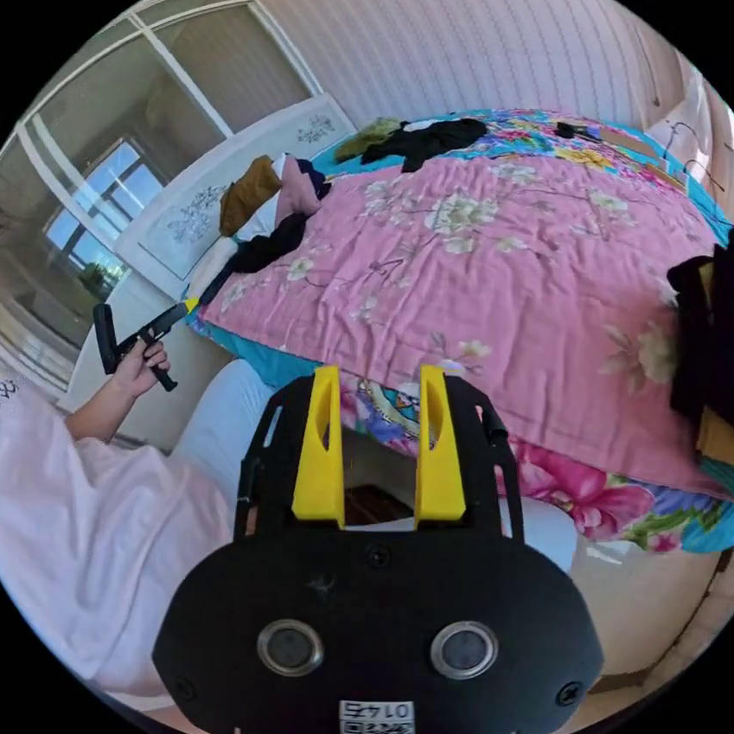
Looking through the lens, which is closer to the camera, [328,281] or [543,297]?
[543,297]

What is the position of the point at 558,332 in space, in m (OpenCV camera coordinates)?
(0.238, -0.043, 0.244)

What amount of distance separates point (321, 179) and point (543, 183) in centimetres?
73.7

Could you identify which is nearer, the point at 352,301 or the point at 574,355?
the point at 574,355

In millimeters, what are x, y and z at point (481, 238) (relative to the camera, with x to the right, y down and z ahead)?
(198, -227, 363)

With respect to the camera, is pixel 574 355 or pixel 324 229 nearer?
pixel 574 355

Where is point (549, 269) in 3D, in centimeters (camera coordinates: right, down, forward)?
(26.7, -14.5, 27.9)

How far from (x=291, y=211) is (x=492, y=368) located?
0.788 metres

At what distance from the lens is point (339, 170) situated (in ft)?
3.051

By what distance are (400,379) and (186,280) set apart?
4.084 feet

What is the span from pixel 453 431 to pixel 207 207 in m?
1.474

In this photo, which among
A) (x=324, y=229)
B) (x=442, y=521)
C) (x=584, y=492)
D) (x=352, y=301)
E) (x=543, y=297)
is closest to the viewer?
(x=442, y=521)

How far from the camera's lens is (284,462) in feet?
0.236

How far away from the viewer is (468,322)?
1.011ft

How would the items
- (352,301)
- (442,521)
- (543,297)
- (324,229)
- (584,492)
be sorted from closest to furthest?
(442,521)
(584,492)
(543,297)
(352,301)
(324,229)

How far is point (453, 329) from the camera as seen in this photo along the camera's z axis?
1.029 feet

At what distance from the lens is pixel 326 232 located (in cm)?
61.1

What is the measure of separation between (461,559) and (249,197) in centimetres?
95.4

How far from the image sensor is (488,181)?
44.9cm

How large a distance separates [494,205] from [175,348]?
5.252 ft

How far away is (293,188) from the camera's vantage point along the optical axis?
25.67 inches

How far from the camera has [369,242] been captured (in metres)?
0.509

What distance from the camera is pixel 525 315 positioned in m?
0.272
